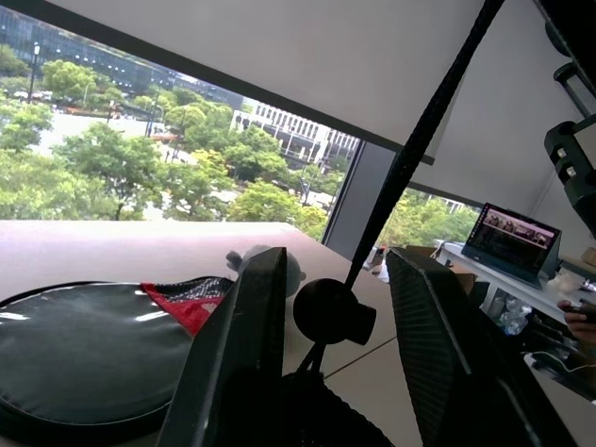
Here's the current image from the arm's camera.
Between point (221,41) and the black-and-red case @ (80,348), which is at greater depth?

Point (221,41)

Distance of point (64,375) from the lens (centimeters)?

Roughly 25.0 cm

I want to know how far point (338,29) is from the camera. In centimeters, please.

Roughly 72.8 cm

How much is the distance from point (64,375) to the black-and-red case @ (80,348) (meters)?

Roughly 0.030 m

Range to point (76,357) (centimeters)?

Roughly 26.8 cm

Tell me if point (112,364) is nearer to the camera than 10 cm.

Nope

